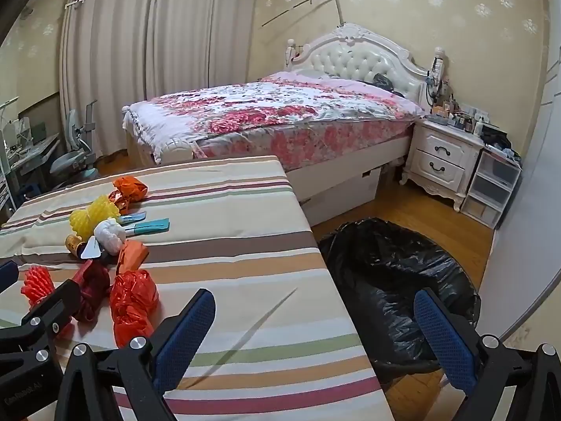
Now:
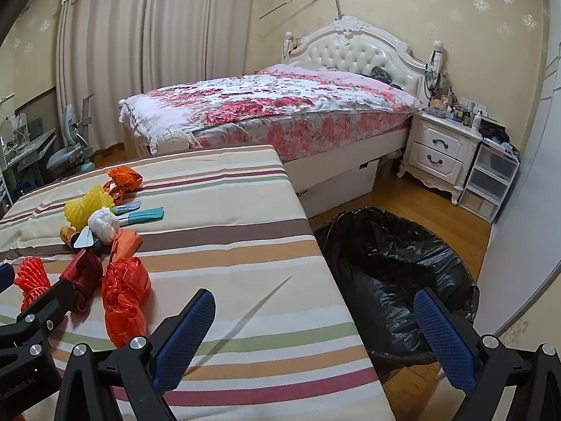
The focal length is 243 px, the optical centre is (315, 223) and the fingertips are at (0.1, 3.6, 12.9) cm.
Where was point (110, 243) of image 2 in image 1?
[117, 254]
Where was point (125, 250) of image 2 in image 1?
[132, 261]
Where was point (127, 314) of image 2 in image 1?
[136, 326]
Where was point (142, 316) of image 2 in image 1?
[151, 327]
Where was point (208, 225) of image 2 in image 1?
[213, 237]
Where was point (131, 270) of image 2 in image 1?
[139, 282]
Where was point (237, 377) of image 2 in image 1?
[244, 386]
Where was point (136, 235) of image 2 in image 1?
[143, 246]
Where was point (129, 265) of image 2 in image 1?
[138, 277]
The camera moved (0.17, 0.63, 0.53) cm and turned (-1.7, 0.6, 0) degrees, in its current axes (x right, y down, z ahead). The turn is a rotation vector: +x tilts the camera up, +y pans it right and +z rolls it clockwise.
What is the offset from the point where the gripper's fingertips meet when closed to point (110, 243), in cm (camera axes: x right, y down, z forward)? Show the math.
In image 1: (117, 254)
Lens distortion: too large to triangulate
Depth: about 20.6 cm
Right of the camera: about -23.7 cm
Down from the camera: about 2.4 cm
From the fingertips = (right, down, depth) - fingertips = (-23.7, 2.4, 20.6) - (0.1, 3.6, 12.9) = (-23.8, -1.2, 7.7) cm
Would closing now pinch that exact spot? no
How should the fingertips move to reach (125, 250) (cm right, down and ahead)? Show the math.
In image 1: (132, 261)
Lens distortion: too large to triangulate
Depth: about 20.1 cm
Right of the camera: about -20.3 cm
Down from the camera: about 2.9 cm
From the fingertips = (right, down, depth) - fingertips = (-20.3, 2.9, 20.1) - (0.1, 3.6, 12.9) = (-20.4, -0.7, 7.2) cm
Would closing now pinch that exact spot? no
